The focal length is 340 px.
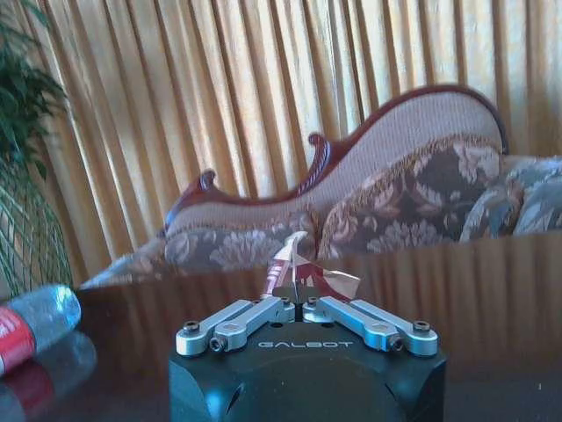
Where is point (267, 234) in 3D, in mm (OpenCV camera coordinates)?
(-44, 91, 1484)

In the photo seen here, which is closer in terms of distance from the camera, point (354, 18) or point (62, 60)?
point (354, 18)

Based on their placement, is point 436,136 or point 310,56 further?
point 310,56

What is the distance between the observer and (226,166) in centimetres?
226.1

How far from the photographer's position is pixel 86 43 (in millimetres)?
2190

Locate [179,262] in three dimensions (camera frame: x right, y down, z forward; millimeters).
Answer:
(-424, 213, 1488)

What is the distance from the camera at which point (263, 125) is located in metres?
2.15

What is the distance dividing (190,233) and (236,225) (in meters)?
0.21

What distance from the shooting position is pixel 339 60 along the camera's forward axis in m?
2.00

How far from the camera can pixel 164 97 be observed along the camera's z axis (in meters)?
2.21

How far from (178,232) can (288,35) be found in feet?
4.32

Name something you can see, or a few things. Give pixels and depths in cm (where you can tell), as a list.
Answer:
- bottle (30, 321): 36.2 cm
- paper wad (304, 274)

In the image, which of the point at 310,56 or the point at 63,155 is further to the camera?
the point at 63,155

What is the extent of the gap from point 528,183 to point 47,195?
2.79 metres

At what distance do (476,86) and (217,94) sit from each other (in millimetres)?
1527

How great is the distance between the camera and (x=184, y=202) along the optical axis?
1759 millimetres

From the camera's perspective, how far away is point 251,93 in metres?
2.11

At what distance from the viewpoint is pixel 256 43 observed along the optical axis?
6.708ft
